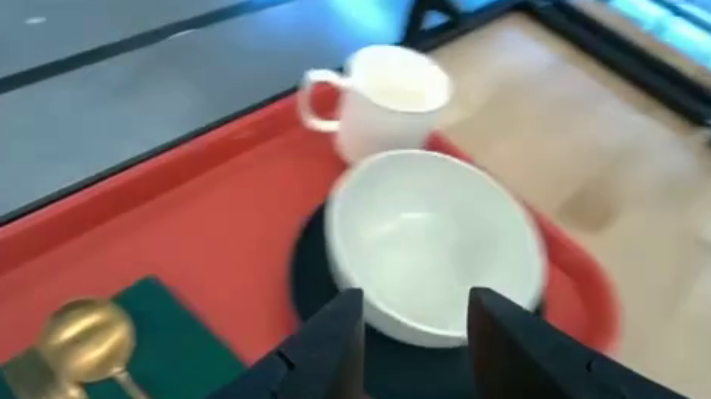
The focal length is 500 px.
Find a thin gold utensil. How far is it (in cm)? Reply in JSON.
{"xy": [84, 346], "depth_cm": 30.2}
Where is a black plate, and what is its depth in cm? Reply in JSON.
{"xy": [418, 378], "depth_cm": 33.4}
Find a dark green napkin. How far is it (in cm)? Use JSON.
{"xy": [184, 364], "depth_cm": 32.6}
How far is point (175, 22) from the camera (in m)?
1.993
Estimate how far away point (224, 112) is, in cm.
173.9
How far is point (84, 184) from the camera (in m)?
0.378
